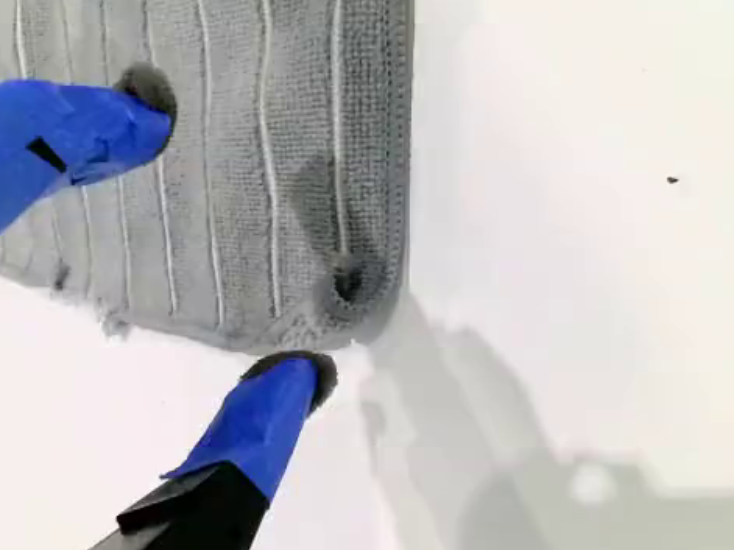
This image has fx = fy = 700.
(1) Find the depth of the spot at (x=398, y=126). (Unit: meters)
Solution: 0.170
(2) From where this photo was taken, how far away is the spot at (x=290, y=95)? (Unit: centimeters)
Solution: 18.7
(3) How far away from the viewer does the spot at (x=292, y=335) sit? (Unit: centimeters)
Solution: 20.2
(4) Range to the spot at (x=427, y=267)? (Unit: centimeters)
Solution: 17.2
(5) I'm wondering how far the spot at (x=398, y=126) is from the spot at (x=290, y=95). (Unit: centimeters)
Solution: 3.5
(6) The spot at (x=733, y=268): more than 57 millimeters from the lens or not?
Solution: Yes.
